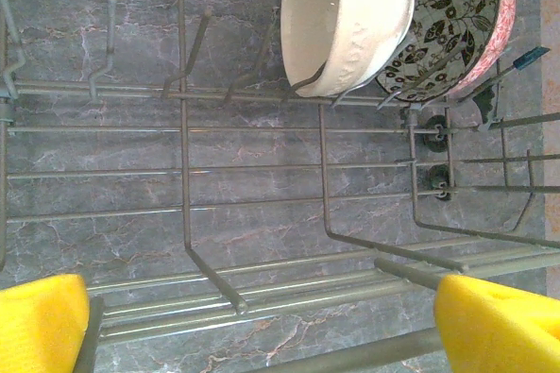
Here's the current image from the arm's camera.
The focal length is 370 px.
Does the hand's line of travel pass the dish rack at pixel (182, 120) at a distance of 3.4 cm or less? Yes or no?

No.

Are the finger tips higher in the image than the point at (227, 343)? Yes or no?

Yes.

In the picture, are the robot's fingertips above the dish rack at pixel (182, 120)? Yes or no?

No.

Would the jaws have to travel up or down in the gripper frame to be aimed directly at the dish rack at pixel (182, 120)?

Down.

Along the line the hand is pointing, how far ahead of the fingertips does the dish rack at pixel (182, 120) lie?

Roughly 20.1 cm.

